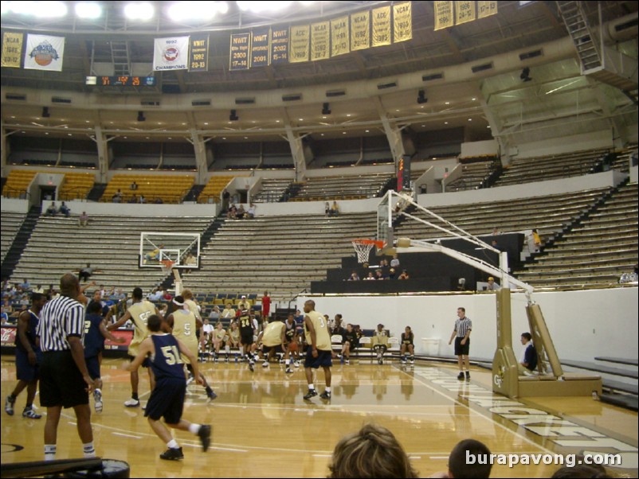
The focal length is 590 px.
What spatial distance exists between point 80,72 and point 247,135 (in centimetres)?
984

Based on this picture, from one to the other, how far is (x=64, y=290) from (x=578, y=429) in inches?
237

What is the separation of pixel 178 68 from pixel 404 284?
1583 centimetres

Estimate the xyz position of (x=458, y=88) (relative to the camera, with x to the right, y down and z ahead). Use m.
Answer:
(6.88, -7.47, 29.12)

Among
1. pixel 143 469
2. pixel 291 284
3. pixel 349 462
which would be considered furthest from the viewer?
pixel 291 284

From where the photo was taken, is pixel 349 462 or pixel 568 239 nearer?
pixel 349 462

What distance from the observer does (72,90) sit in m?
33.0

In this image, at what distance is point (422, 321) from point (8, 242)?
21.8 m

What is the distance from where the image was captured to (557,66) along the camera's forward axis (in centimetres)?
2625

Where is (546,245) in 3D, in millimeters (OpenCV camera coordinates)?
(7735, 204, 20078)

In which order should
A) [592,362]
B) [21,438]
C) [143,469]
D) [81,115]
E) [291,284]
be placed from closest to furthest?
[143,469] → [21,438] → [592,362] → [291,284] → [81,115]

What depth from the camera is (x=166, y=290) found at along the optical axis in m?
24.7

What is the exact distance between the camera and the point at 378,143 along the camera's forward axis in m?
35.5

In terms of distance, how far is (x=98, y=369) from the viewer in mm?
7395

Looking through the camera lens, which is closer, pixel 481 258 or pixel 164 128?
pixel 481 258

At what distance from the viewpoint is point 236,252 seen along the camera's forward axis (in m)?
27.9

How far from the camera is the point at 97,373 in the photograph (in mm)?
7277

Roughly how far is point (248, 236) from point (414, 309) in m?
12.6

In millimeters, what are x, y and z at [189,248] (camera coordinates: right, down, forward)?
(-6182, 435, 27922)

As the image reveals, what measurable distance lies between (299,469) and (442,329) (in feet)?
44.8

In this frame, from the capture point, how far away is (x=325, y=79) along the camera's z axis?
3111cm

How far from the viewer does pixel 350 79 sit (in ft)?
101

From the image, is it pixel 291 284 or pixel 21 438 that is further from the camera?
pixel 291 284
